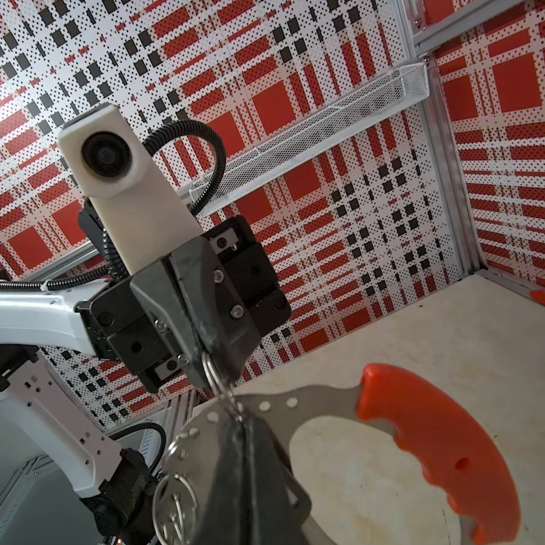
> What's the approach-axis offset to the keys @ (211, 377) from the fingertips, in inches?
0.6
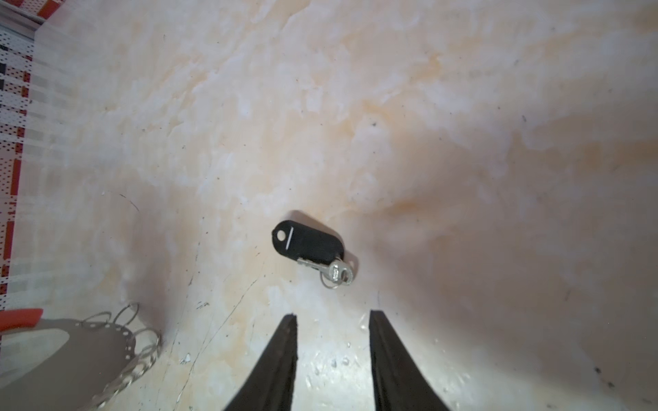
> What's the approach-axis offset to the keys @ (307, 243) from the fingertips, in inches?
2.2
